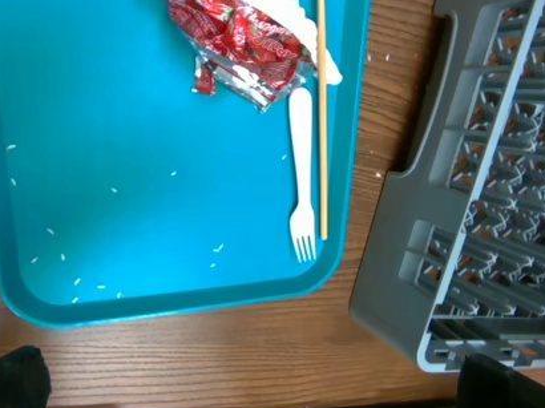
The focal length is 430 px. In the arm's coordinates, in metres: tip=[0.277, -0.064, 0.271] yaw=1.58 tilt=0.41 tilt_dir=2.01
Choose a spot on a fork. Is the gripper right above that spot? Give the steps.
Fork: pixel (301, 96)
Spot straight below the gripper: (124, 167)
Offset right in the picture ≈ 0.151 m
Offset up in the picture ≈ 0.055 m
Picture right, in the arm's axes = (cos(yaw), sin(yaw)) = (cos(1.58), sin(1.58)) = (-0.009, 1.000)
Picture up, in the arm's axes = (-sin(yaw), cos(yaw)) = (-1.000, -0.009)
Move = offset right · picture right + offset up · picture up = 0.151 · (-0.009, 1.000) + 0.055 · (-1.000, -0.009) = (-0.056, 0.151) m
Goal = tip + move = (0.277, -0.064) + (-0.056, 0.151) = (0.221, 0.087) m
Length of the move = √((-0.056)² + 0.151²) = 0.161 m
Lined up (within 0.02 m)? 0.161 ≥ 0.02, so no
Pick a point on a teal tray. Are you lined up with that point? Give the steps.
Teal tray: pixel (144, 170)
Spot straight below the gripper: (124, 167)
Offset right in the picture ≈ 0.015 m
Offset up in the picture ≈ -0.003 m
Picture right, in the arm's axes = (cos(yaw), sin(yaw)) = (cos(1.58), sin(1.58)) = (-0.009, 1.000)
Picture up, in the arm's axes = (-sin(yaw), cos(yaw)) = (-1.000, -0.009)
Move = offset right · picture right + offset up · picture up = 0.015 · (-0.009, 1.000) + (-0.003) · (-1.000, -0.009) = (0.003, 0.015) m
Goal = tip + move = (0.277, -0.064) + (0.003, 0.015) = (0.280, -0.049) m
Length of the move = √(0.003² + 0.015²) = 0.015 m
Lined up (within 0.02 m)? 0.015 < 0.02, so yes
